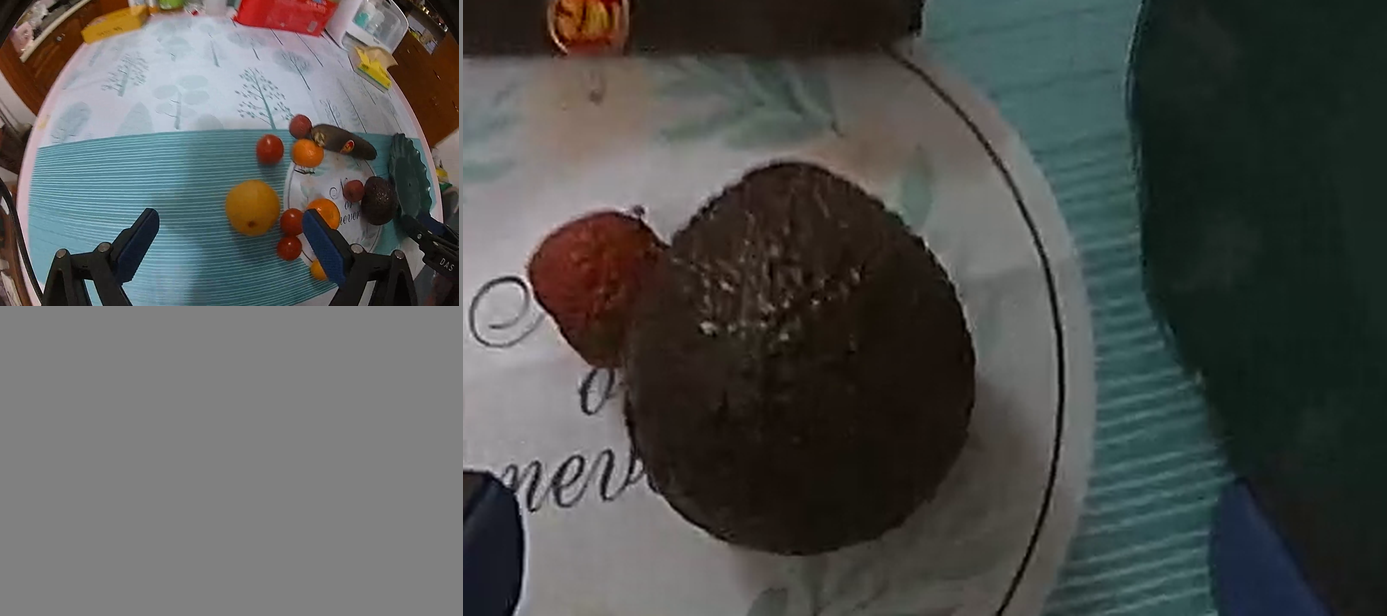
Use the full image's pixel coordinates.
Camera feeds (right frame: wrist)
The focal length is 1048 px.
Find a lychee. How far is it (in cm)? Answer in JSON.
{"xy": [588, 276], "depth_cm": 19.3}
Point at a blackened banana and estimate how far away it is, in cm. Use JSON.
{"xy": [621, 2], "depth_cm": 22.1}
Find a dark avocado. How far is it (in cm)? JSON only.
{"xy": [801, 360], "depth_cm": 16.1}
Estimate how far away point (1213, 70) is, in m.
0.21
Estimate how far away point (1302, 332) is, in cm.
19.1
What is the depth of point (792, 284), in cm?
16.5
